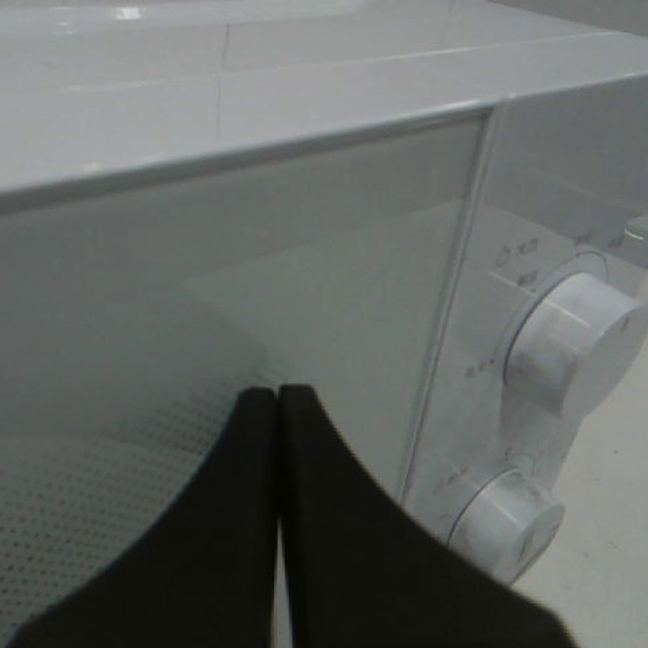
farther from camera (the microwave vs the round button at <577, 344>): round button
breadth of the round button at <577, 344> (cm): 3.2
